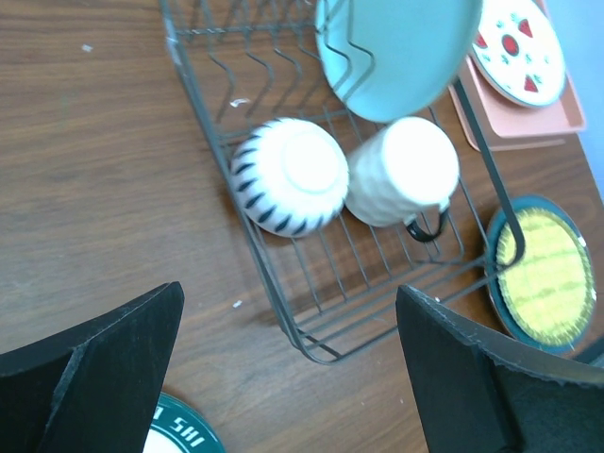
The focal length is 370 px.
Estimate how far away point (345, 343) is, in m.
0.382
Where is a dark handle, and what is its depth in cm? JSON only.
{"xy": [416, 231], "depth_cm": 39.0}
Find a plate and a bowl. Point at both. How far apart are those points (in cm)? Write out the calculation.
Plate: pixel (391, 54), depth ≈ 36.3 cm
Bowl: pixel (290, 167), depth ≈ 30.7 cm
Gap in the image plane ≈ 15.6 cm
Depth gap = 36.3 - 30.7 = 5.6 cm
Straight-line distance = √(gap in the image plane² + depth gap²) = √(15.6² + 5.6²) = 16.6 cm
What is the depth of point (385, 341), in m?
0.401
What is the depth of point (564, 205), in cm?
57.6
